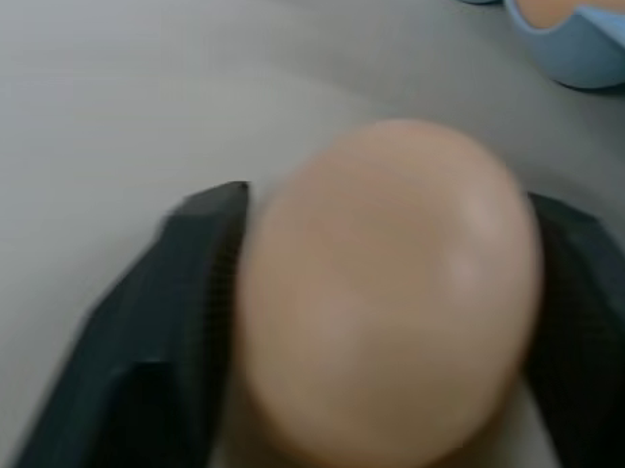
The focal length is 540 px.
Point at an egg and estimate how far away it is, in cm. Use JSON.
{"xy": [388, 291], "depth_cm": 6.5}
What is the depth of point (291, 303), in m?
0.067
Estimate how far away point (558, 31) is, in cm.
11.0
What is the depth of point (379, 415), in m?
0.063
